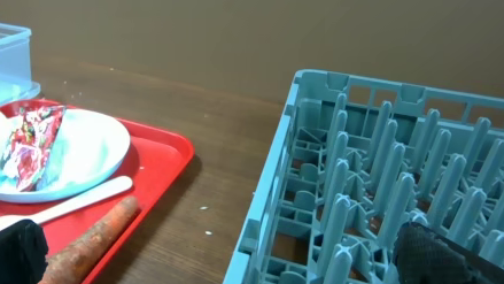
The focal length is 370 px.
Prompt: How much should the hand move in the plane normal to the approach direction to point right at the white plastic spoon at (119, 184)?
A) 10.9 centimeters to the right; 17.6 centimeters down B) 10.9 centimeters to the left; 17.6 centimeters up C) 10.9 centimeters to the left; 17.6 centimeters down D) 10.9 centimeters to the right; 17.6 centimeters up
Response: C

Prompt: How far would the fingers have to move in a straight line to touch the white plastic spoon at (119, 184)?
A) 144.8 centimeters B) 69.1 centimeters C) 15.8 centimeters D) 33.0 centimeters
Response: D

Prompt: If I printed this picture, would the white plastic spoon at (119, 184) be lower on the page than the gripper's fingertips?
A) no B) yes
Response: A

